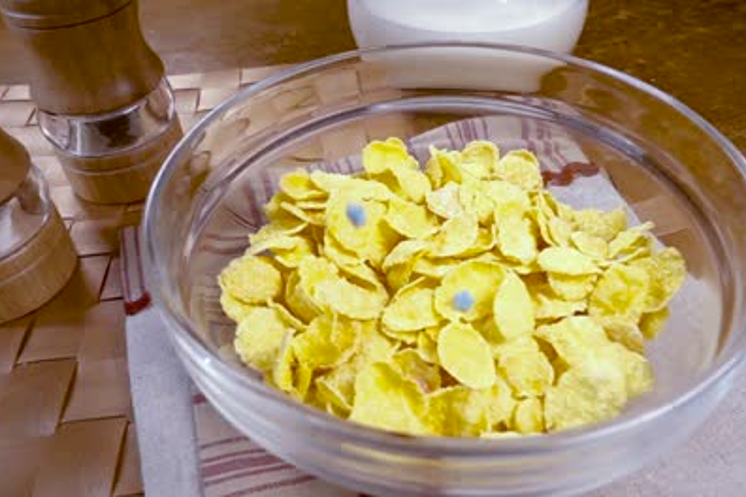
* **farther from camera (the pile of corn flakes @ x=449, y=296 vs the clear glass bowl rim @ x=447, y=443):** The pile of corn flakes
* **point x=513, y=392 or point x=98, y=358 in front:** Point x=513, y=392
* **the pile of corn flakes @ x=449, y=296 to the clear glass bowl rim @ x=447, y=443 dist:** 80 mm
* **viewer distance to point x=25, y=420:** 434 mm
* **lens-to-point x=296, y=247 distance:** 422 mm
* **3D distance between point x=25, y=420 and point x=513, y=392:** 172 mm
